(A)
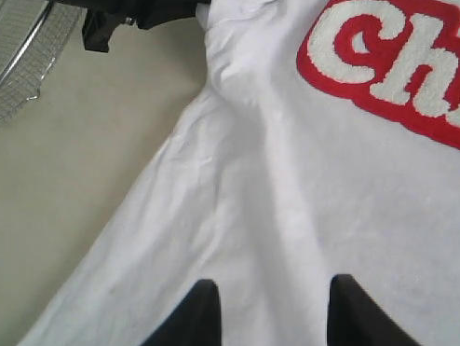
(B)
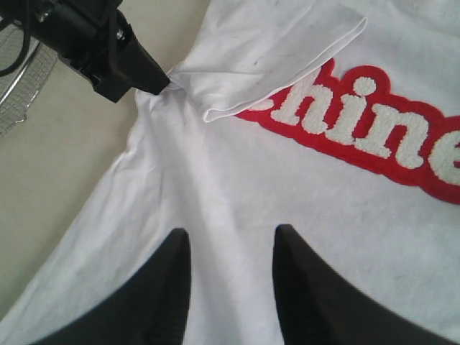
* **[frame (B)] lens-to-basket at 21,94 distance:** 42.7 centimetres
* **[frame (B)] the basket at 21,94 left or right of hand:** left
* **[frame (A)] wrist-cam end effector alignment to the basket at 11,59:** left 22.7 centimetres, up 3.5 centimetres
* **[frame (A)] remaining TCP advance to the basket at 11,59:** 32.7 centimetres
